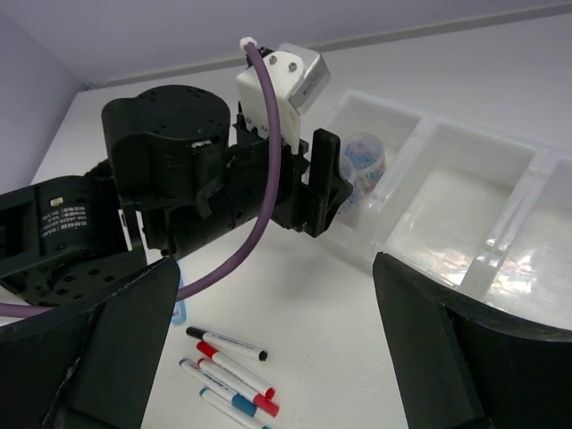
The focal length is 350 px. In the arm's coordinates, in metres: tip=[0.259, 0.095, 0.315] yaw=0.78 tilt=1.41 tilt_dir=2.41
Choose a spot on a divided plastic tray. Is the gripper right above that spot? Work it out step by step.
Divided plastic tray: at (469, 205)
Going straight down, the gripper lands at: (378, 358)
Offset right in the image ≈ 0.131 m
Offset up in the image ≈ 0.163 m
Image right, in the arm's axes = (cos(yaw), sin(yaw)) = (cos(0.78), sin(0.78)) = (0.711, 0.703)
Image up, in the arm's axes = (-sin(yaw), cos(yaw)) = (-0.703, 0.711)
Move = offset right × image right + offset up × image up = 0.131 × (0.711, 0.703) + 0.163 × (-0.703, 0.711) = (-0.021, 0.208) m
New position = tip + move = (0.259, 0.095) + (-0.021, 0.208) = (0.238, 0.303) m
Distance to move = √((-0.021)² + 0.208²) = 0.209 m
Lined up (within 0.02 m)? 0.209 ≥ 0.02, so no
